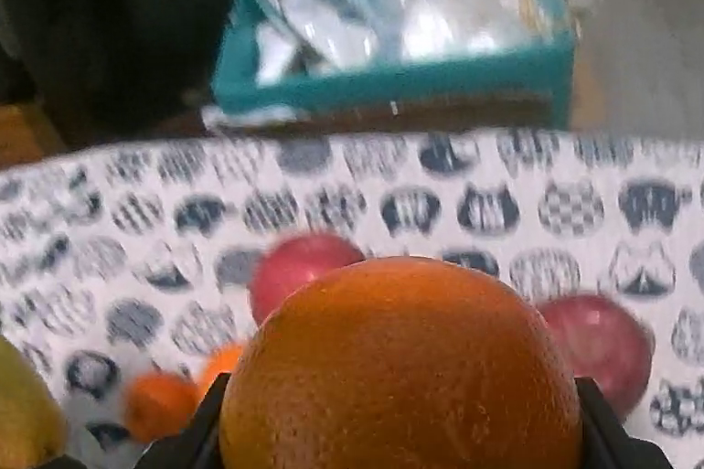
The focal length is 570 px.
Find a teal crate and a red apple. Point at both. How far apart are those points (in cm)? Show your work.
Teal crate: at (542, 67), depth ≈ 49.4 cm
Red apple: at (303, 257), depth ≈ 29.2 cm
Offset across the image ≈ 24.8 cm
Depth offset = 49.4 - 29.2 = 20.2 cm
Total distance = sqrt(offset across the image^2 + depth offset^2) = sqrt(24.8^2 + 20.2^2) = 32.0 cm
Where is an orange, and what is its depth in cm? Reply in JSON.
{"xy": [400, 421], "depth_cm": 7.8}
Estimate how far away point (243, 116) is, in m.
0.53
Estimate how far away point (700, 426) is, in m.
0.27
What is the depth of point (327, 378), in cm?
8.2
